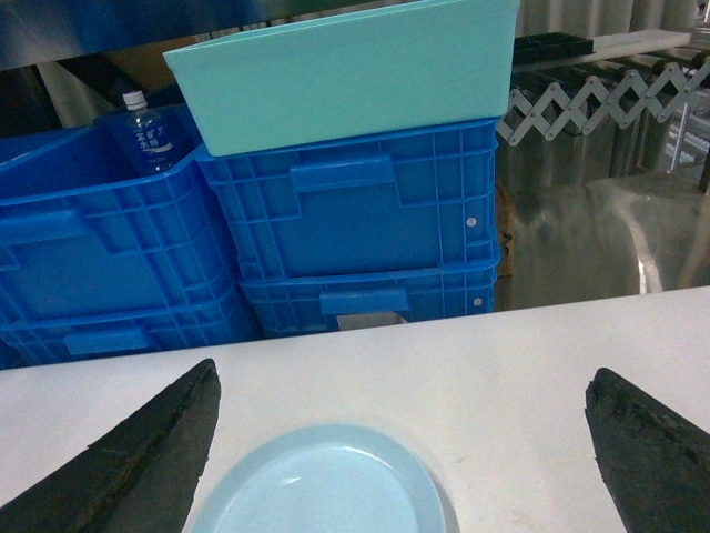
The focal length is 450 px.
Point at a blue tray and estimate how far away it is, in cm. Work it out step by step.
Pixel: (323, 483)
Edges: (223, 478), (430, 478)
Apparent span = 430 - 223 = 207 px
Actual span ~ 16.9 cm
Depth = focal length * actual span / apparent span = 450 * 16.9 / 207 = 36.7 cm
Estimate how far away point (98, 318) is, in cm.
53.5
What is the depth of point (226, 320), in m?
0.544
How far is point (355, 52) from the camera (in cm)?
39.6
